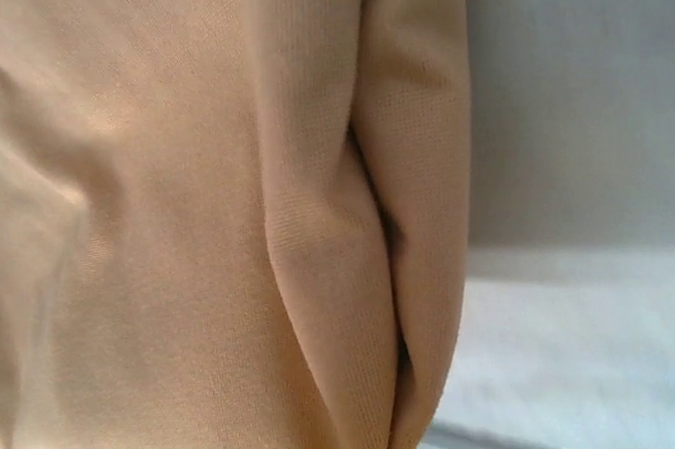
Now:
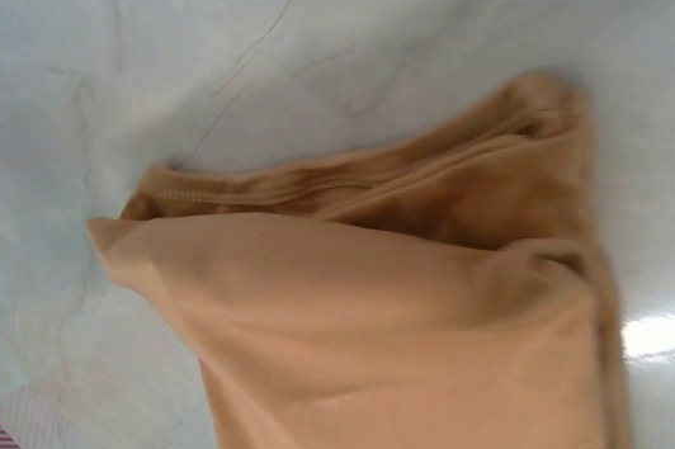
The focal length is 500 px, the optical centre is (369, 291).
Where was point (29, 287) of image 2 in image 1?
out of view
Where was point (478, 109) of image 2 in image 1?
out of view
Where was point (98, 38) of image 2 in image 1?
out of view
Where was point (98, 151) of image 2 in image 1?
out of view
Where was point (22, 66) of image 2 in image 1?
out of view
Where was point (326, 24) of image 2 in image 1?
out of view
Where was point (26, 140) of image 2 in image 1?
out of view
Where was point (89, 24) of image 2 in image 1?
out of view
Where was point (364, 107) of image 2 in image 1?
out of view
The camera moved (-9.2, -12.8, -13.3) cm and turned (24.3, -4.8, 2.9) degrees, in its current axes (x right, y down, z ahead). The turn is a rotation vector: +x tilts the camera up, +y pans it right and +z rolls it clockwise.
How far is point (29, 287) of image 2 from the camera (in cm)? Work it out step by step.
Match in image 1: out of view, so can't triangulate
Depth: about 35.4 cm
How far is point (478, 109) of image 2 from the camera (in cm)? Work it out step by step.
Match in image 1: out of view, so can't triangulate
Depth: about 14.4 cm
